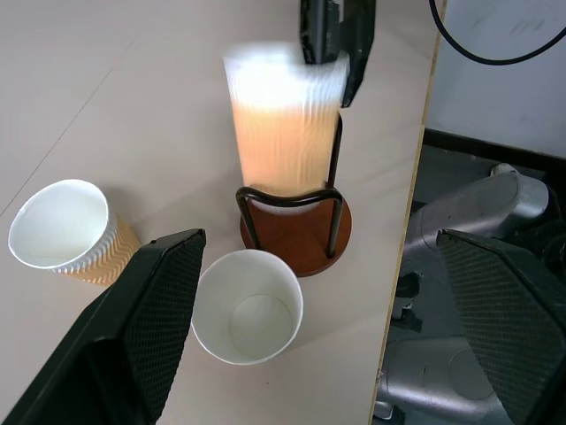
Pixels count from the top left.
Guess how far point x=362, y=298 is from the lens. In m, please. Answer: 0.31 meters
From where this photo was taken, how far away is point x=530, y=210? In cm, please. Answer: 40 centimeters
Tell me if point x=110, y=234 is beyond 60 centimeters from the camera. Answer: Nope
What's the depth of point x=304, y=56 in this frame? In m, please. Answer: 0.18 meters
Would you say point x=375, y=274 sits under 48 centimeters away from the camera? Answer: Yep
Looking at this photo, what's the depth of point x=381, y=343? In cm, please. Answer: 29 centimeters
